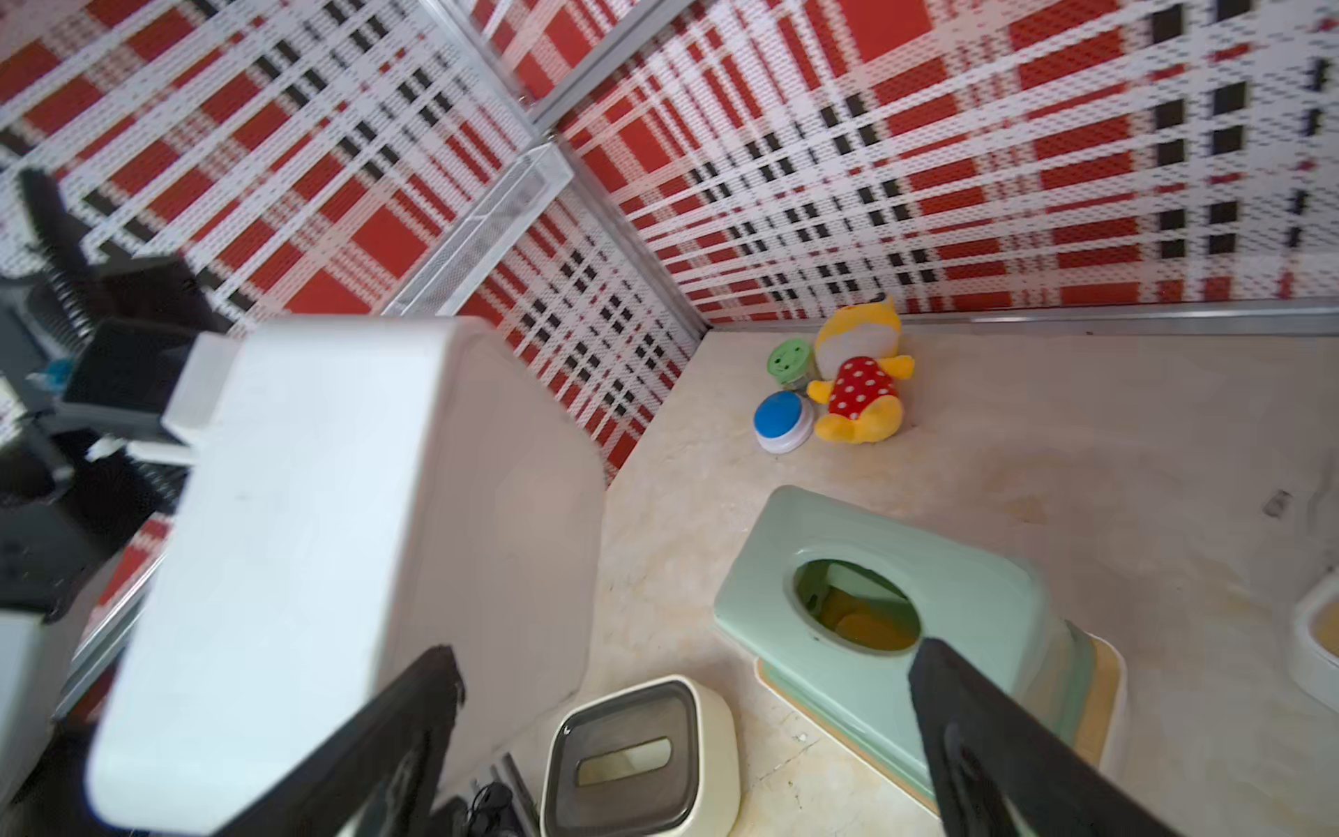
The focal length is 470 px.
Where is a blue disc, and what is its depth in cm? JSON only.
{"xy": [778, 411], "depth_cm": 64.8}
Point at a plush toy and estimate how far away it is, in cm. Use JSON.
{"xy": [858, 356], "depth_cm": 56.9}
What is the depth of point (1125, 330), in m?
0.47
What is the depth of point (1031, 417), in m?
0.47
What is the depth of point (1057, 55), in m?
0.37
